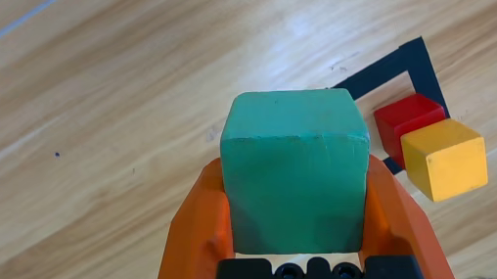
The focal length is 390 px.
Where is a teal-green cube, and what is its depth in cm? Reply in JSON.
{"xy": [293, 145], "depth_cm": 11.1}
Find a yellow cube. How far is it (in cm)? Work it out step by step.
Position in the image: (443, 152)
Endpoints: (407, 173), (484, 145)
Apparent size = √((484 - 407)² + (173 - 145)²) = 82 px
True size ≈ 5.5 cm
Depth = focal length × true size / apparent size = 390 × 5.5 / 82 = 26.2 cm
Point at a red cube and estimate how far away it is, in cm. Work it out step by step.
Position in the image: (416, 111)
Endpoints: (383, 145), (424, 97)
Apparent size = √((424 - 383)² + (145 - 97)²) = 63 px
True size ≈ 5.0 cm
Depth = focal length × true size / apparent size = 390 × 5.0 / 63 = 31.0 cm
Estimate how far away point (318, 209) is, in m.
0.12
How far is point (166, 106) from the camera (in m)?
0.30
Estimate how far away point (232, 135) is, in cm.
11.1
